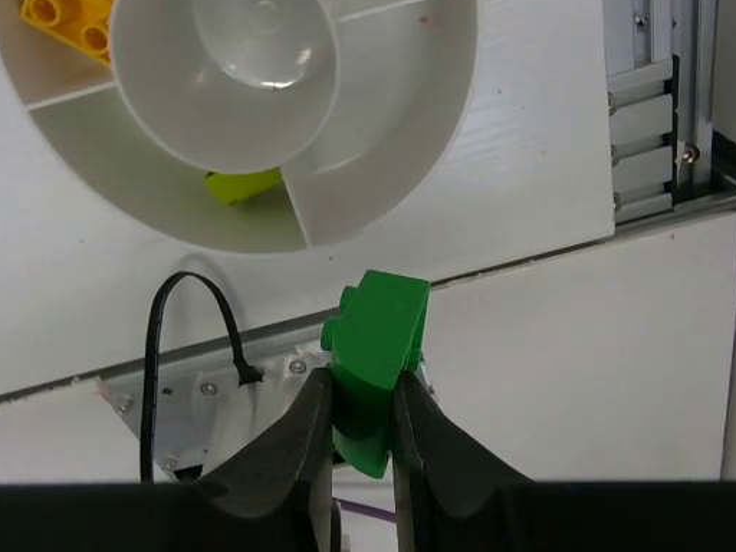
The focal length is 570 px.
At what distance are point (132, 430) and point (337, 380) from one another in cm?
26.7

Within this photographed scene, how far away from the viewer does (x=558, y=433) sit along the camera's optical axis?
0.40m

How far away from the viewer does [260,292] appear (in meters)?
0.34

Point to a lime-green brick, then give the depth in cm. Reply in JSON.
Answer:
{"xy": [242, 184], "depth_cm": 22.4}

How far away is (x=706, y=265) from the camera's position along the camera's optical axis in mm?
326

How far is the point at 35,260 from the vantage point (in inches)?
12.54

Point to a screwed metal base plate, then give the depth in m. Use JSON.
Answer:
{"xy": [206, 390], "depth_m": 0.340}

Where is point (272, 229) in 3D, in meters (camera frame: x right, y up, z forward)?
(-0.037, 0.018, 0.220)

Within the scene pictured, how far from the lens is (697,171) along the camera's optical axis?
1.079ft

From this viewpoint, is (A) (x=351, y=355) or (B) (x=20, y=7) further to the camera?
(B) (x=20, y=7)

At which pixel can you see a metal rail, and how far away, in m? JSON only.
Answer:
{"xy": [644, 88], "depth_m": 0.301}

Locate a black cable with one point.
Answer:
(151,361)

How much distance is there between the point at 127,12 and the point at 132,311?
0.22 metres

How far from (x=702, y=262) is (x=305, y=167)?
244 mm

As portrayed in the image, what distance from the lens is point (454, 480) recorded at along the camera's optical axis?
0.07 m

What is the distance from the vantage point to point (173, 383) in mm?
358

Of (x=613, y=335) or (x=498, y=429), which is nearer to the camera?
(x=613, y=335)

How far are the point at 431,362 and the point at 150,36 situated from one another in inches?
10.03

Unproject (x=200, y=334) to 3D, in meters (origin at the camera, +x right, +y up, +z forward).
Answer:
(-0.104, -0.036, 0.350)

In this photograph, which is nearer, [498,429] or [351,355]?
[351,355]

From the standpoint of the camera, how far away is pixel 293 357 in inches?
13.48

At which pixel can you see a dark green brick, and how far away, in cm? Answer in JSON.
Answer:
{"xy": [371, 354], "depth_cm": 13.1}
